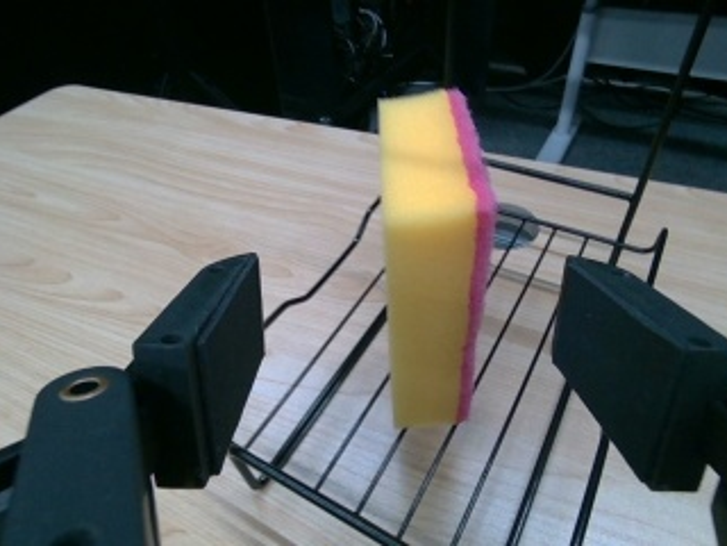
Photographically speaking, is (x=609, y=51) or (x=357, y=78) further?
(x=357, y=78)

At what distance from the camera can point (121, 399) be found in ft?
0.21

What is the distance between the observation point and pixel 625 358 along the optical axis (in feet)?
0.26

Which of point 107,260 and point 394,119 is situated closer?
point 394,119

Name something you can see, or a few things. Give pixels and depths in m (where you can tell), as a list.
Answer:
- black wire rack (344,376)
- yellow sponge (432,260): 0.134 m

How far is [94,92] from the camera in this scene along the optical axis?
56.0 centimetres

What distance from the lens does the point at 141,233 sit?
0.37 metres

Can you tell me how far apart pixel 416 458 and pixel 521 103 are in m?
1.82

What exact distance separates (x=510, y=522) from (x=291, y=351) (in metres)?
0.14

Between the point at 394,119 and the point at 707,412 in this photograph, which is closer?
the point at 707,412

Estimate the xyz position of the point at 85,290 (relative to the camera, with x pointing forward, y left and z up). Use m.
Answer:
(0.329, 0.186, -0.011)

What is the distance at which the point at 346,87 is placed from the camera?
60.52 inches

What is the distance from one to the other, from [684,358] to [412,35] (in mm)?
1883

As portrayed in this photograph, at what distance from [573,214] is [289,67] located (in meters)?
1.32

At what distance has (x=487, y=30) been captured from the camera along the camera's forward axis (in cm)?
127.7

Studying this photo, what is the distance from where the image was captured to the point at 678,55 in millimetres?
1287

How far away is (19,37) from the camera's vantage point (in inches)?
40.82

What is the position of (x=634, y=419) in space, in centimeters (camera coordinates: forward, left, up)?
(7.9, -4.4, -2.4)
